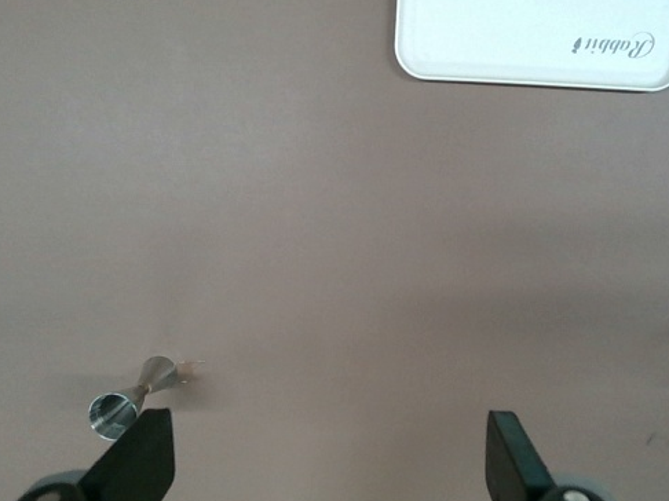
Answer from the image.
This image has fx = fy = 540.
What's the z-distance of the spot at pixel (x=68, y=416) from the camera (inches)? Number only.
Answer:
25.3
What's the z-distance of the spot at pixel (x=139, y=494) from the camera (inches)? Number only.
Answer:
5.3
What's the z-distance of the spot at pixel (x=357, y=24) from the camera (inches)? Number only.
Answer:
22.0
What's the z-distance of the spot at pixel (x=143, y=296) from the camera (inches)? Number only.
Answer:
24.3
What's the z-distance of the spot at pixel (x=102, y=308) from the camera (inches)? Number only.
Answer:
24.4
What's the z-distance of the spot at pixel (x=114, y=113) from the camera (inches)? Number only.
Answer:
23.1
